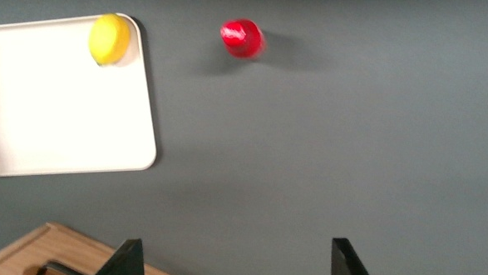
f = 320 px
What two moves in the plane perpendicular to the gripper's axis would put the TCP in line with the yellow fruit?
8.3 in to the left, then 6.4 in up
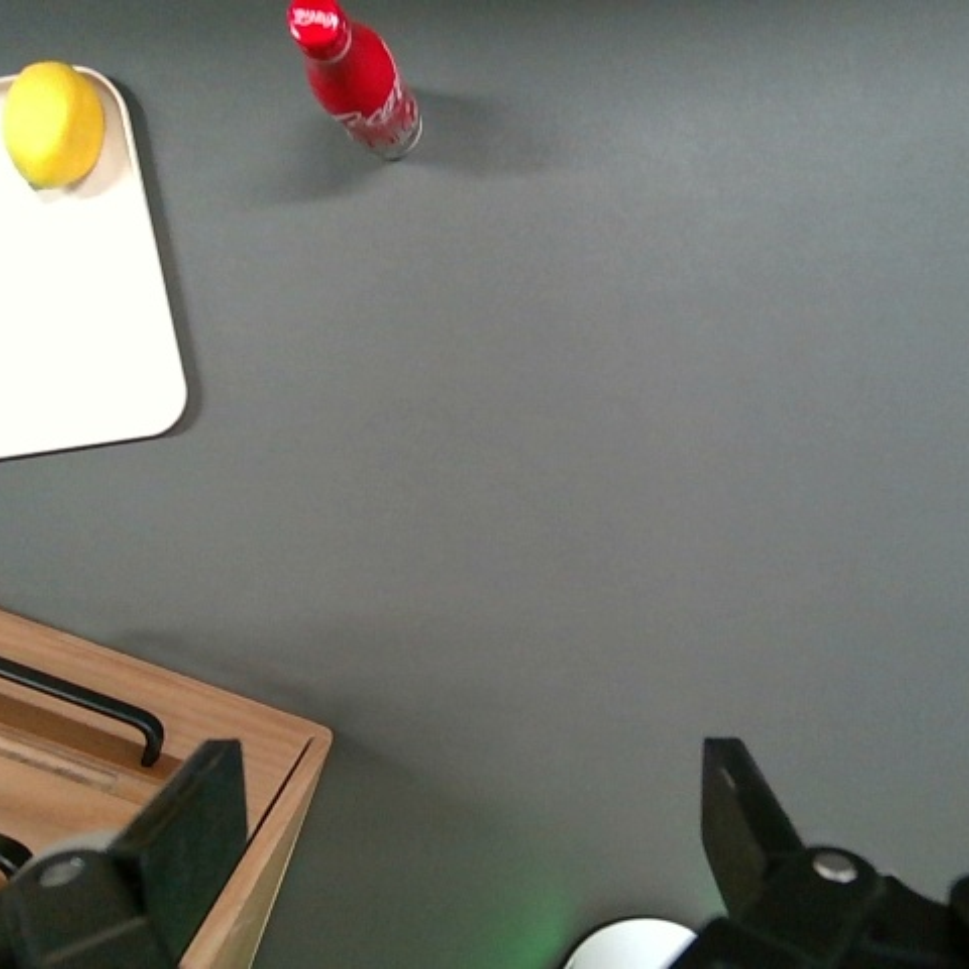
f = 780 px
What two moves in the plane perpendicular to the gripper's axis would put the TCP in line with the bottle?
3.1 in to the left, then 9.6 in up
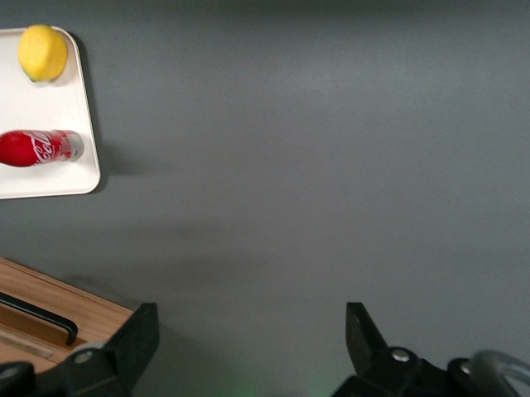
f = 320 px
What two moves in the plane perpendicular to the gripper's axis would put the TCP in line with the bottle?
12.1 in to the left, then 3.4 in up
